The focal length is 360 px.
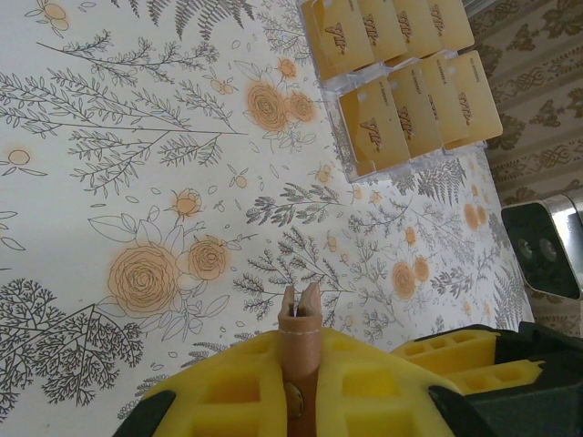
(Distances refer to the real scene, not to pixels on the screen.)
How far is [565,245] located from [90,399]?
0.23 meters

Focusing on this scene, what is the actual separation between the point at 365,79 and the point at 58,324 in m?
0.32

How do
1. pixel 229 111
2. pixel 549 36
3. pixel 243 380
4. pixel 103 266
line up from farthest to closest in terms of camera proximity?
pixel 549 36, pixel 229 111, pixel 103 266, pixel 243 380

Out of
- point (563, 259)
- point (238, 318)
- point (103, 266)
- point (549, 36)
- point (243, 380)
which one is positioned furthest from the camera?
point (549, 36)

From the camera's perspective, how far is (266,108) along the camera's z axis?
0.30 meters

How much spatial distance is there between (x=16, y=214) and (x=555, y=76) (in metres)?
0.74

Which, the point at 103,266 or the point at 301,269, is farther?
the point at 301,269

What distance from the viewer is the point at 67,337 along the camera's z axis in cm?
17.4

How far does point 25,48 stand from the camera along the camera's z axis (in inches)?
7.56

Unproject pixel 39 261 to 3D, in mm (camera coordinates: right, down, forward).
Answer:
(-126, 21, 174)

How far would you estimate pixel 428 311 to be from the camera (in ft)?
1.27

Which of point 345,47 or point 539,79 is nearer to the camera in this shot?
point 345,47

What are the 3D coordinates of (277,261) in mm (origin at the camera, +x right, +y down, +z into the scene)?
(-13, 32, 269)

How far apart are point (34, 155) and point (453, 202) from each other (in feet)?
1.54

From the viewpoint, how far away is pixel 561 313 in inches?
23.53

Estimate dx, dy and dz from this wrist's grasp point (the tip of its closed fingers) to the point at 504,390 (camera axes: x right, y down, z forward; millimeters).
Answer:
(68, 22, 23)

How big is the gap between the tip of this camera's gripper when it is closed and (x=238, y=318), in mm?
152

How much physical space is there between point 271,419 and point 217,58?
278 millimetres

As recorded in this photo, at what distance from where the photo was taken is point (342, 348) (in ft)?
0.26

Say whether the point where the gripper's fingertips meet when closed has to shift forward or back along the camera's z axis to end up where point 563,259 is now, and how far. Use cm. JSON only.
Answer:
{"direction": "forward", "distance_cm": 5.0}

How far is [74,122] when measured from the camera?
199 mm

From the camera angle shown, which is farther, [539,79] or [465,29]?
[539,79]

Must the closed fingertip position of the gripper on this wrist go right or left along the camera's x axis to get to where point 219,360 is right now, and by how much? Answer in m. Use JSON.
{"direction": "left", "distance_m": 0.018}

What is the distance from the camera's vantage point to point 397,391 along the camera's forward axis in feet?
0.21

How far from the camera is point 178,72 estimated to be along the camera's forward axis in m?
0.25

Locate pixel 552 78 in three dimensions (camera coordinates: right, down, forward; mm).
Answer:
(427, -233, 582)
